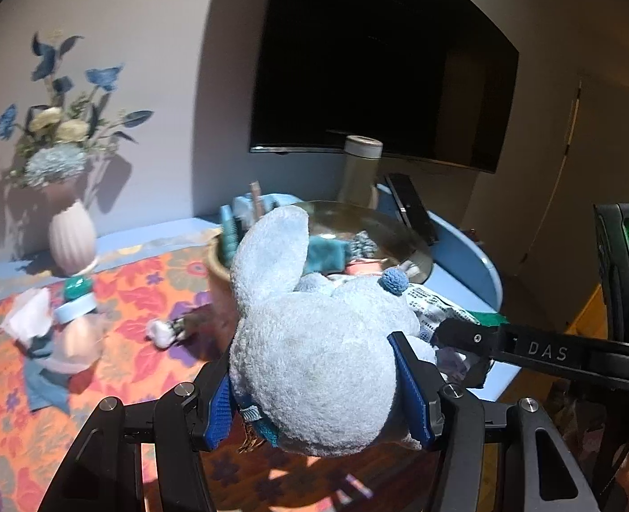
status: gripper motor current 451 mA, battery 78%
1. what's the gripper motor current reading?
The gripper motor current is 451 mA.
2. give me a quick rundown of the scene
A gripper with blue pads is holding a fluffy pale blue plush toy over a table with a bright floral cloth. Behind it are a cluttered container, a tall cream tumbler and a vase of blue and cream flowers. A big dark screen is mounted on the wall at the back.
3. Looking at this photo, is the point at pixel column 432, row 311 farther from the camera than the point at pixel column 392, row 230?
no
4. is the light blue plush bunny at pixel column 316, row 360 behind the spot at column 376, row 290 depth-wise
no
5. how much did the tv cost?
Can't tell from a photo.
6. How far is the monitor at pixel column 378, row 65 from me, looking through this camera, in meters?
about 0.452 m
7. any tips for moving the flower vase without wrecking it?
Grip the vase body gently, keep it upright and move slowly so the flowers don't snag or tip it over.
